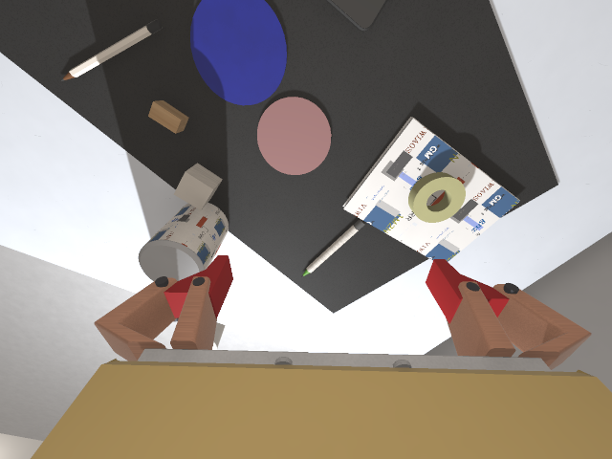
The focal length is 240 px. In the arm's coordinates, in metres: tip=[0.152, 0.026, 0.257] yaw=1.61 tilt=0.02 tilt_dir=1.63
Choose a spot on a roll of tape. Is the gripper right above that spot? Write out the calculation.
Roll of tape: pixel (444, 205)
Where the gripper would land: (315, 154)
Offset right in the picture ~ 0.178 m
Offset up in the picture ~ -0.062 m
Picture right, in the arm's axes = (cos(yaw), sin(yaw)) = (cos(1.61), sin(1.61)) = (-0.039, 0.999)
Picture up, in the arm's axes = (-sin(yaw), cos(yaw)) = (-0.999, -0.039)
Move = offset right * picture right + offset up * picture up = 0.178 * (-0.039, 0.999) + (-0.062) * (-0.999, -0.039) = (0.055, 0.180) m
Goal = tip + move = (0.152, 0.026) + (0.055, 0.180) = (0.207, 0.206) m
Distance to move = sqrt(0.055**2 + 0.180**2) = 0.188 m
Lined up (within 0.02 m)? 0.188 >= 0.02, so no
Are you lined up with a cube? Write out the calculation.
Cube: pixel (197, 185)
Where the gripper would land: (315, 154)
Offset right in the picture ~ -0.149 m
Offset up in the picture ~ -0.032 m
Picture right, in the arm's axes = (cos(yaw), sin(yaw)) = (cos(1.61), sin(1.61)) = (-0.039, 0.999)
Picture up, in the arm's axes = (-sin(yaw), cos(yaw)) = (-0.999, -0.039)
Move = offset right * picture right + offset up * picture up = -0.149 * (-0.039, 0.999) + (-0.032) * (-0.999, -0.039) = (0.038, -0.148) m
Goal = tip + move = (0.152, 0.026) + (0.038, -0.148) = (0.190, -0.122) m
Distance to move = sqrt(0.038**2 + (-0.148)**2) = 0.153 m
Lined up (within 0.02 m)? 0.153 >= 0.02, so no
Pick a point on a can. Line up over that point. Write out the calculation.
Can: pixel (185, 243)
Where the gripper would land: (315, 154)
Offset right in the picture ~ -0.147 m
Offset up in the picture ~ -0.074 m
Picture right, in the arm's axes = (cos(yaw), sin(yaw)) = (cos(1.61), sin(1.61)) = (-0.039, 0.999)
Picture up, in the arm's axes = (-sin(yaw), cos(yaw)) = (-0.999, -0.039)
Move = offset right * picture right + offset up * picture up = -0.147 * (-0.039, 0.999) + (-0.074) * (-0.999, -0.039) = (0.080, -0.144) m
Goal = tip + move = (0.152, 0.026) + (0.080, -0.144) = (0.232, -0.118) m
Distance to move = sqrt(0.080**2 + (-0.144)**2) = 0.165 m
Lined up before the move (within 0.02 m)? 0.165 >= 0.02, so no
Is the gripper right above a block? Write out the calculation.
Block: pixel (168, 116)
Where the gripper would land: (315, 154)
Offset right in the picture ~ -0.170 m
Offset up in the picture ~ 0.046 m
Picture right, in the arm's axes = (cos(yaw), sin(yaw)) = (cos(1.61), sin(1.61)) = (-0.039, 0.999)
Picture up, in the arm's axes = (-sin(yaw), cos(yaw)) = (-0.999, -0.039)
Move = offset right * picture right + offset up * picture up = -0.170 * (-0.039, 0.999) + 0.046 * (-0.999, -0.039) = (-0.039, -0.172) m
Goal = tip + move = (0.152, 0.026) + (-0.039, -0.172) = (0.113, -0.146) m
Distance to move = sqrt((-0.039)**2 + (-0.172)**2) = 0.176 m
Lined up (within 0.02 m)? 0.176 >= 0.02, so no
